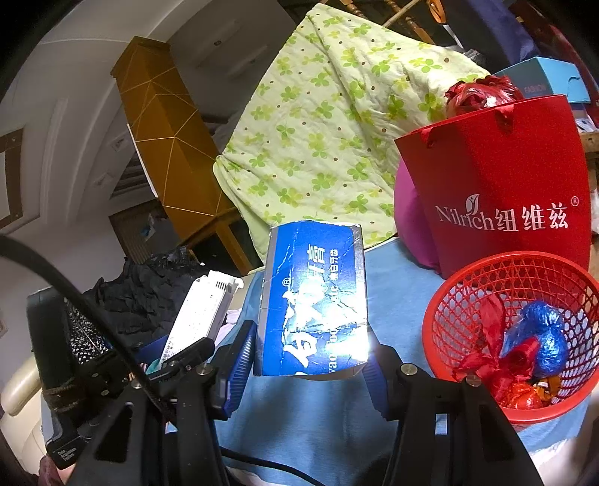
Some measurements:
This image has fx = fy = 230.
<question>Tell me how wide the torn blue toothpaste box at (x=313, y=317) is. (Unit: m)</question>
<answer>About 0.05m</answer>
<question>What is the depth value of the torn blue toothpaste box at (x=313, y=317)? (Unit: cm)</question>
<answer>About 11cm</answer>
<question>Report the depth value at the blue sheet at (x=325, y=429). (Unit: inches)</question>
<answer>About 11in</answer>
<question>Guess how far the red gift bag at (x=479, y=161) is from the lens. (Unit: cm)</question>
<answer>About 21cm</answer>
